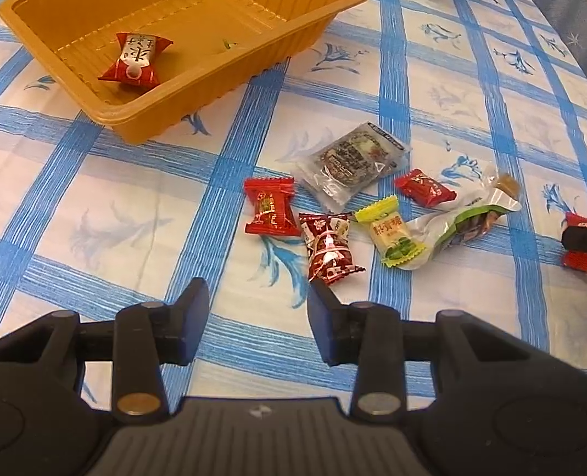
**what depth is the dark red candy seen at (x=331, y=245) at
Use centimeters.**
Close to 24.8cm.

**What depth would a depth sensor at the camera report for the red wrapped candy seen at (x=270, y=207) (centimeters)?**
Approximately 25.2cm.

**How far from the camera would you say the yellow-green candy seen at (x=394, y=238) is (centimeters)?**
I'd say 25.9cm.

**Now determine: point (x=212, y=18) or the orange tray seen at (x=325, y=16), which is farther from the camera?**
That's point (x=212, y=18).

